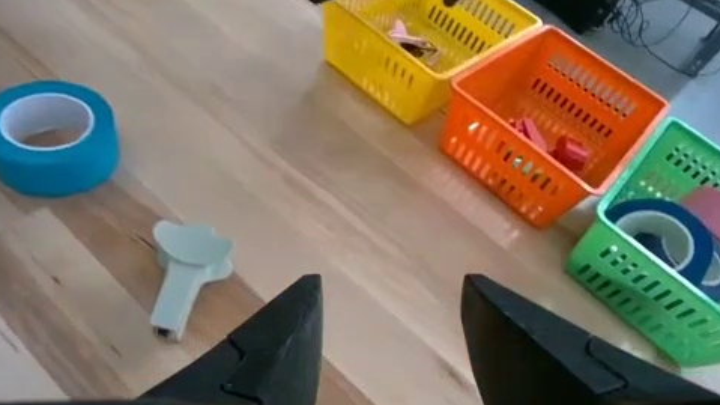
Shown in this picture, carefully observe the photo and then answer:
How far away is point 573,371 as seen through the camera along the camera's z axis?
64mm

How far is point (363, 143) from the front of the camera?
0.331m

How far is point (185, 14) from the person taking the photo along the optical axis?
36.4 cm

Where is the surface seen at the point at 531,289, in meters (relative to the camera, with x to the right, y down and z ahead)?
(0.103, 0.053, 0.293)

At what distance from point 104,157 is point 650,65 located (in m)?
2.716

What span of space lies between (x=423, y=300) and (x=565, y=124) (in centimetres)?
22.8

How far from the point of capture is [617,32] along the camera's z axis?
8.200 feet

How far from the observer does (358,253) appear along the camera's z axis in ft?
0.899

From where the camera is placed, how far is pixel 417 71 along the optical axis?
315 millimetres

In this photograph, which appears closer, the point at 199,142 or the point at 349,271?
the point at 349,271

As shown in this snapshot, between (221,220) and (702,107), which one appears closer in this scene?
(221,220)

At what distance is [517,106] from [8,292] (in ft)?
1.219

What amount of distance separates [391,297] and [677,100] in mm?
2518

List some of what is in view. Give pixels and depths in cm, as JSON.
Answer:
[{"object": "green basket", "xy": [705, 264], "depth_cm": 27.2}, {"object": "blue tape roll", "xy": [48, 134], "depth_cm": 26.5}, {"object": "pale remover", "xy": [184, 273], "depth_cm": 21.2}]

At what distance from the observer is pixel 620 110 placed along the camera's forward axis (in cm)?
38.1

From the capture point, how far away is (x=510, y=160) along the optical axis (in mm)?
306

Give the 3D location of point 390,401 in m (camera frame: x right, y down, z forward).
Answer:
(0.014, 0.093, 0.226)

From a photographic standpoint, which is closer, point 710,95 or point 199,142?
point 199,142
